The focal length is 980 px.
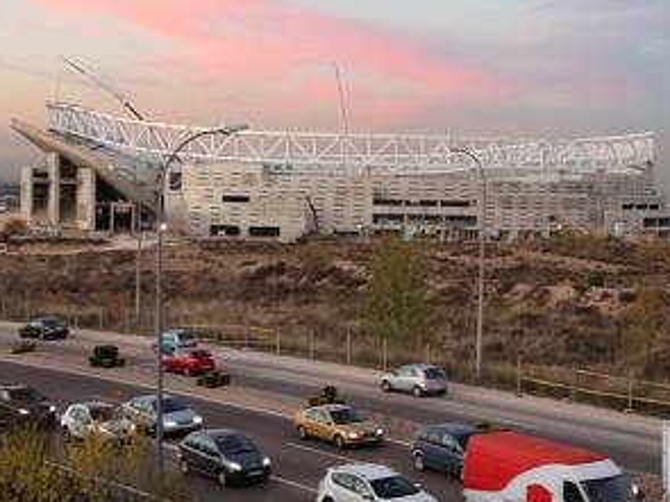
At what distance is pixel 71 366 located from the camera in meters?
46.0

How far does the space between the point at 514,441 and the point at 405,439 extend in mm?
9424

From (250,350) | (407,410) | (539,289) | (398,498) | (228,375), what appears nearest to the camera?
(398,498)

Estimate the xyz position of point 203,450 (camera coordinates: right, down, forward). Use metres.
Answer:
(-3.54, 5.39, 26.88)

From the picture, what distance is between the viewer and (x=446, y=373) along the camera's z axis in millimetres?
42648

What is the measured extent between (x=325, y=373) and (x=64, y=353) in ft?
47.6

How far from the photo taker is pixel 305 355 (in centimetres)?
4933

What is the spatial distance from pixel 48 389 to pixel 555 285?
44689 mm

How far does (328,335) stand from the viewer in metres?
56.7

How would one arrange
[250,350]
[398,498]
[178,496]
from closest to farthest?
[178,496], [398,498], [250,350]

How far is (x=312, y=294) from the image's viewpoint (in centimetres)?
7778

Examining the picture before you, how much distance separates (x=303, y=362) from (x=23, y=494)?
1263 inches

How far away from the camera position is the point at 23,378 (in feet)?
141

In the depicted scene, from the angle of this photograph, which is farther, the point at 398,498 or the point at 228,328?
the point at 228,328

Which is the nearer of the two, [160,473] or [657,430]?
[160,473]

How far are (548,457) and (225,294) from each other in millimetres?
59791

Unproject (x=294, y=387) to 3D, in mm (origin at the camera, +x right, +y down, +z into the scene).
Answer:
(-1679, 5654, 41098)

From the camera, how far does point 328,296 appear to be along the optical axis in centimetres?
7561

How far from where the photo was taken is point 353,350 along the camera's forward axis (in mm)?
48210

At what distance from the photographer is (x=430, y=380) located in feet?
126

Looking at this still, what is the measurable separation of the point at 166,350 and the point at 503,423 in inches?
758

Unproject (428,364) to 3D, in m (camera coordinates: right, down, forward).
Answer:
(3.89, 4.73, 41.03)

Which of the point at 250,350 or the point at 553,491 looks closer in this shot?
the point at 553,491
